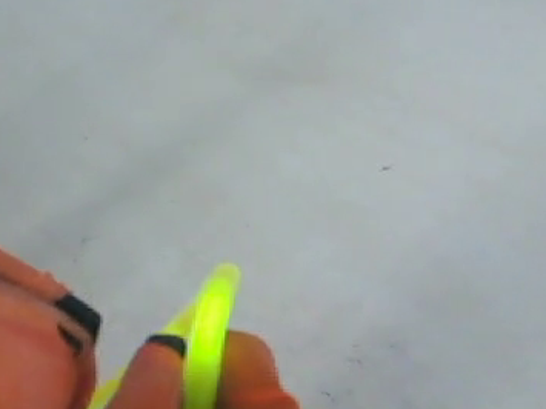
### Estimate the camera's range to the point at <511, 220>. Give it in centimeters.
about 43 centimeters

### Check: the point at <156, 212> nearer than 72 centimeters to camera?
yes

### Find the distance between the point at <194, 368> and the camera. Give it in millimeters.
about 103 millimeters

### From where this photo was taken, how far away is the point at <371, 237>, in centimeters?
about 44 centimeters

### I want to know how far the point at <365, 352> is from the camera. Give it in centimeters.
about 40 centimeters

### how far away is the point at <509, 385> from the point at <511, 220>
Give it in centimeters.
about 10 centimeters

